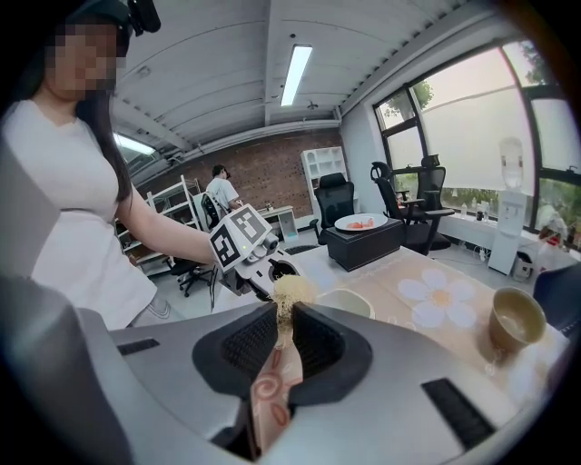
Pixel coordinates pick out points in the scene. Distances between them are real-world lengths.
the spot at (258,327) ↔ the spot at (398,289) distance = 0.31 m
the spot at (258,327) observed depth = 0.08 m
nearest to cam (the spot at (166,260)|the spot at (398,289)) = the spot at (398,289)
closer one (the spot at (229,153), the spot at (408,220)) = the spot at (408,220)
the spot at (230,279) distance to camera = 0.20 m
camera-to-spot at (229,171) distance = 2.87 m
